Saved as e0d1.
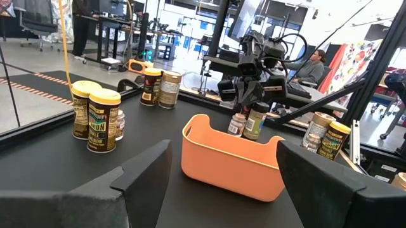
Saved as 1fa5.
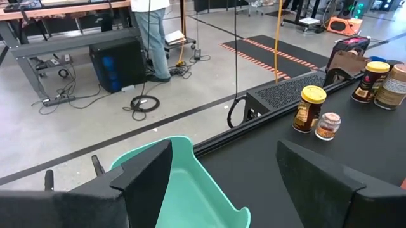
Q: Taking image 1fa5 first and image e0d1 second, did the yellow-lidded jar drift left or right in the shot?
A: Left
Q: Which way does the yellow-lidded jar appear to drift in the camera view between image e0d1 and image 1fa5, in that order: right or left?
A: Right
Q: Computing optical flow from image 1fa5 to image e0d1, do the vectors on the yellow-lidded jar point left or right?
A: Left
